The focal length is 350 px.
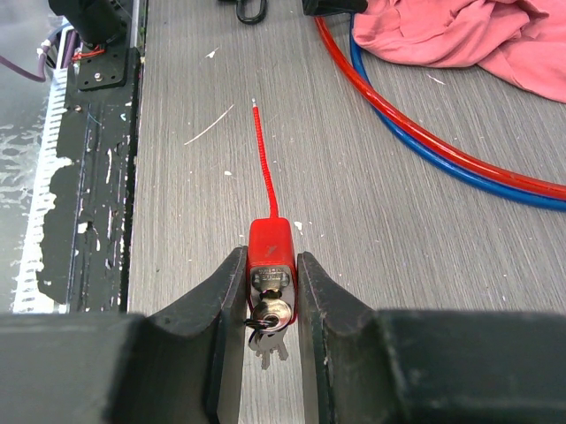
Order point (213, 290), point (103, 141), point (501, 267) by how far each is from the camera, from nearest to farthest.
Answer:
point (213, 290), point (501, 267), point (103, 141)

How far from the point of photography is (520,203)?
34.4cm

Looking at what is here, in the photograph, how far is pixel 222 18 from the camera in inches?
19.62

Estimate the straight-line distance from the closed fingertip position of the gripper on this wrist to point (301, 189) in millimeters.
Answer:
242

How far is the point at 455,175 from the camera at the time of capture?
0.359m

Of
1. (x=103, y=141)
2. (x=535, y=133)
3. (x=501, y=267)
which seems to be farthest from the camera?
(x=103, y=141)

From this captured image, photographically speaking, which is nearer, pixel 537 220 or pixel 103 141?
pixel 537 220

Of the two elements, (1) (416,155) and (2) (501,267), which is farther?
(1) (416,155)

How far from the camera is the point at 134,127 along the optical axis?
45.8cm

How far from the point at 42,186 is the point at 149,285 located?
0.673ft

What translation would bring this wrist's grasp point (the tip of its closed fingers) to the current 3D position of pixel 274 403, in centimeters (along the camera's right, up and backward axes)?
(-0.1, -15.3, -16.5)

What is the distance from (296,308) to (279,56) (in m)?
0.409

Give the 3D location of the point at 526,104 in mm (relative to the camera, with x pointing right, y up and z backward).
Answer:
(275, 123, -380)

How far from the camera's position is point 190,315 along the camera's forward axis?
7.8 centimetres

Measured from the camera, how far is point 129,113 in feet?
1.507

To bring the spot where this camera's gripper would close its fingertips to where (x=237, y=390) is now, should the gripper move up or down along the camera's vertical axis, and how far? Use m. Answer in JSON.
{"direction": "down", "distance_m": 0.037}

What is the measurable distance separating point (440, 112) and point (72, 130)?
46.6cm

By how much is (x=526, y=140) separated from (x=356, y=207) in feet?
0.638

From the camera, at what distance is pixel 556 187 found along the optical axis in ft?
1.055

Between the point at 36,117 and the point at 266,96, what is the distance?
1.067 ft

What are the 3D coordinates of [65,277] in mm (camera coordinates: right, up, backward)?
(-240, -70, -387)

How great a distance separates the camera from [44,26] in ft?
1.803

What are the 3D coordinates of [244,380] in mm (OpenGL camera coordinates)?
(-32, -154, -325)

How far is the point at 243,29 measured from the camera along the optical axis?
484 mm

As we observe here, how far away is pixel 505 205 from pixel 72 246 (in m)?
0.472

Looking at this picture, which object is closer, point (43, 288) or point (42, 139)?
point (43, 288)

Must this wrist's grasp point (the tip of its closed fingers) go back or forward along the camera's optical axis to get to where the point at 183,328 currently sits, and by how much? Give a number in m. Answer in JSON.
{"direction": "back", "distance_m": 0.083}
